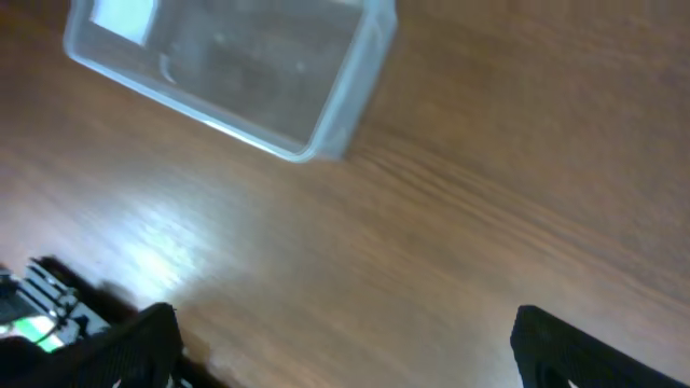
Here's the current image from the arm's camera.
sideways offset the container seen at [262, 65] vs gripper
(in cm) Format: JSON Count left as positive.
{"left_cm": 9.6}

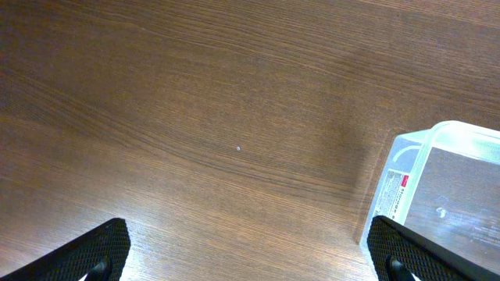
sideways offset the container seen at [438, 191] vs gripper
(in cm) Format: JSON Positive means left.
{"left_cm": -24.4}

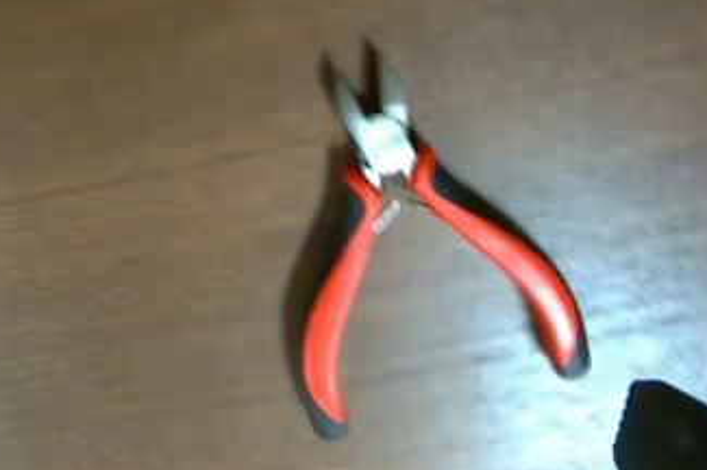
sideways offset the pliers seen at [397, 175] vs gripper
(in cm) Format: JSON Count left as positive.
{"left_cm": -3.3}

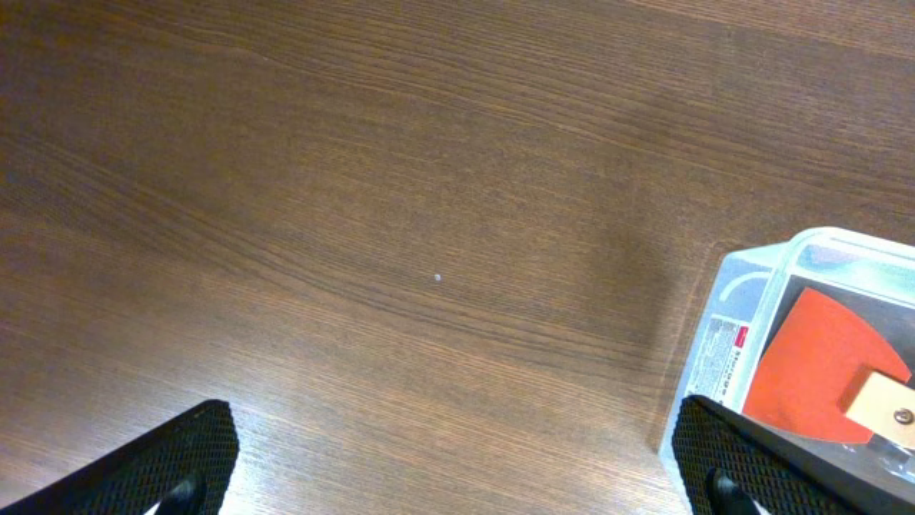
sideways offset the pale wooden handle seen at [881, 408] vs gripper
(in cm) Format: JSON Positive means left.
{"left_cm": -26.5}

